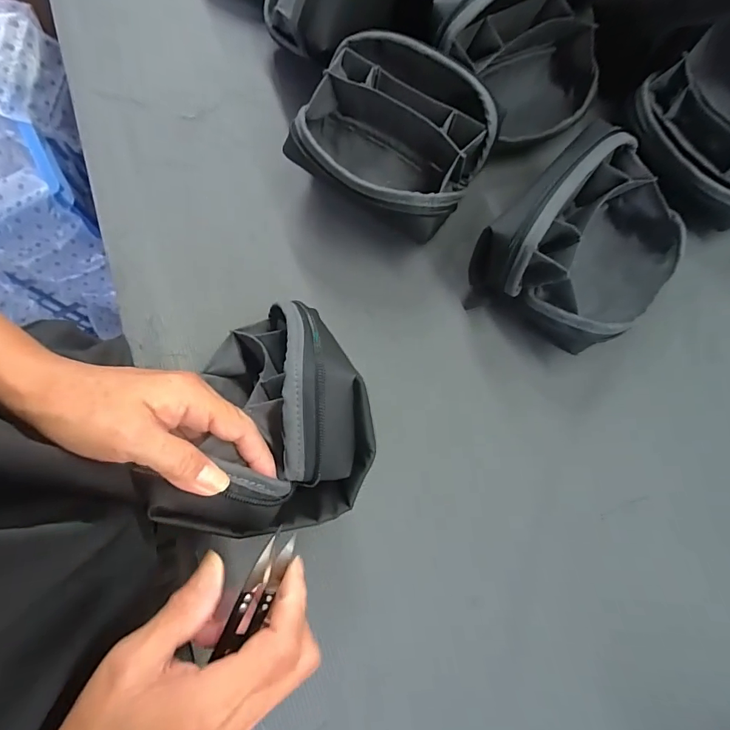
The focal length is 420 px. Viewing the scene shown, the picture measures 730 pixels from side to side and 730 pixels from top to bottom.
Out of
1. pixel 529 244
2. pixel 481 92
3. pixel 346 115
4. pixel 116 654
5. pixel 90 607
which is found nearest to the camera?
pixel 116 654

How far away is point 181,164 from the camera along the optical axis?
479 mm

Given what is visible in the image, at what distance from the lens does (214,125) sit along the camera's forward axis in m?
0.481

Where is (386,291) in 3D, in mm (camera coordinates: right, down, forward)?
(22, -75, 430)

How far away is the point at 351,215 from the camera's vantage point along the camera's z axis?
0.432 m

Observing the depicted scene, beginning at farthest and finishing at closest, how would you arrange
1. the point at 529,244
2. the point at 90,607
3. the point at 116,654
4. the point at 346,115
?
the point at 346,115 > the point at 529,244 > the point at 90,607 > the point at 116,654

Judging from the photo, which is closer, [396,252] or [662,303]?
[396,252]

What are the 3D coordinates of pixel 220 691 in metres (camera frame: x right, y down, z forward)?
(-0.060, 0.136, 0.176)

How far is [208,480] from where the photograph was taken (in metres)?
0.218

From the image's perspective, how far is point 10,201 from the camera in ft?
2.659

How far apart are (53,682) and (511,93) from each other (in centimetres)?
59.1

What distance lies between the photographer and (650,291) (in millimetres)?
362

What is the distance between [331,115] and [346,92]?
0.118 feet

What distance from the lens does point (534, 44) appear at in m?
0.447

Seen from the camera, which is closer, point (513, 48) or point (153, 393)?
point (153, 393)

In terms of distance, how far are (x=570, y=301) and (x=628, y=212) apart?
0.479ft

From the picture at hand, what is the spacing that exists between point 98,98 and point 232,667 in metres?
0.605

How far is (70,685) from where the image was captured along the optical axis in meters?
0.196

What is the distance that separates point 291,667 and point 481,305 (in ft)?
1.086

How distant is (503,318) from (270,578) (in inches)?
12.34

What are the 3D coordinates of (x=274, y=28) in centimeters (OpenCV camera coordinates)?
(-10.1, -37.7, 47.3)

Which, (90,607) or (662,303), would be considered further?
(662,303)

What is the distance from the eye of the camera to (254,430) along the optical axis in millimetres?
235
